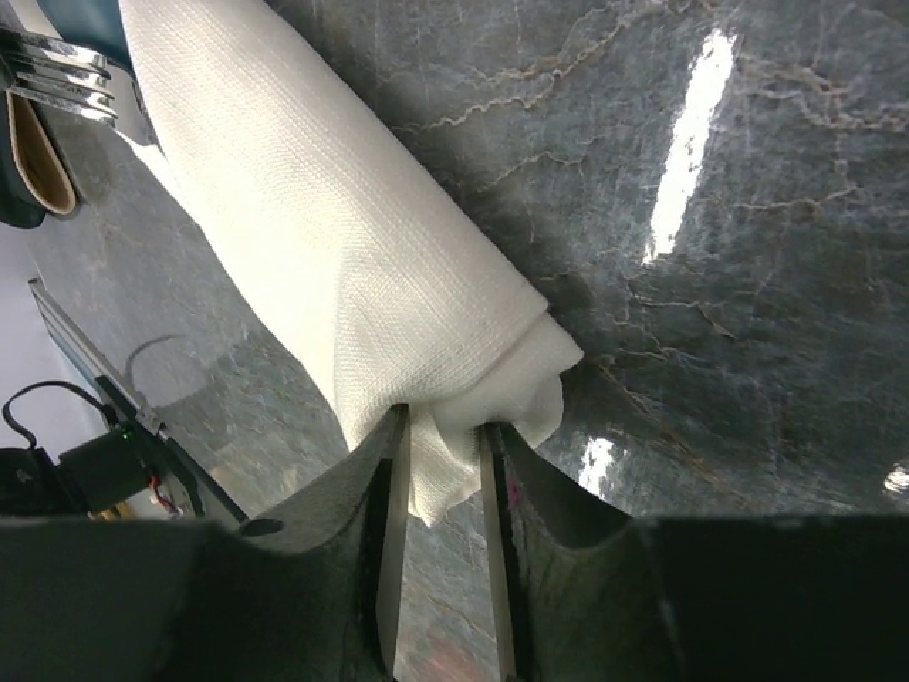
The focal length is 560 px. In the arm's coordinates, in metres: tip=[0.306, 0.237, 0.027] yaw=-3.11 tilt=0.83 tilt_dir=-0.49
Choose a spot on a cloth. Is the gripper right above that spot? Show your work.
Cloth: pixel (351, 255)
Going straight down, the gripper lands at: (444, 419)
Error right in the image: about -0.020 m
Error up in the image: about 0.045 m
Image right, in the arm's axes = (cos(yaw), sin(yaw)) = (cos(-3.11), sin(-3.11)) = (-1.000, -0.032)
Image up, in the arm's axes = (-sin(yaw), cos(yaw)) = (0.032, -1.000)
Move = error right * image right + error up * image up = -0.020 * (-1.000, -0.032) + 0.045 * (0.032, -1.000) = (0.021, -0.044) m
Goal = tip + move = (0.306, 0.237) + (0.021, -0.044) = (0.327, 0.193) m
Length of the move = sqrt(0.021^2 + (-0.044)^2) = 0.049 m
Lined up (within 0.02 m)? 0.049 >= 0.02, so no
